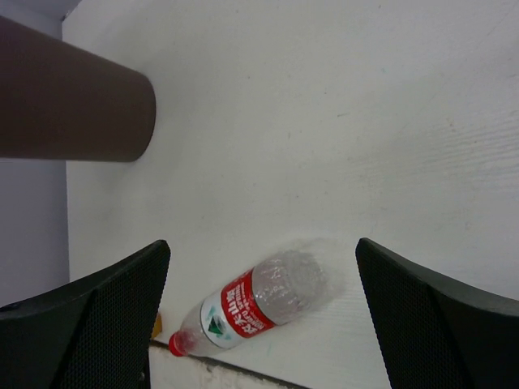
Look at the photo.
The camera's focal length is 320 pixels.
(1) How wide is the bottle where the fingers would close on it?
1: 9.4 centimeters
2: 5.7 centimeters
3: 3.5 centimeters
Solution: 2
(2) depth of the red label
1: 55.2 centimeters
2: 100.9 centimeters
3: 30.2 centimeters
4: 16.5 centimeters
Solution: 3
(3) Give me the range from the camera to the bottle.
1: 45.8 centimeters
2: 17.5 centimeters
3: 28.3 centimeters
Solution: 3
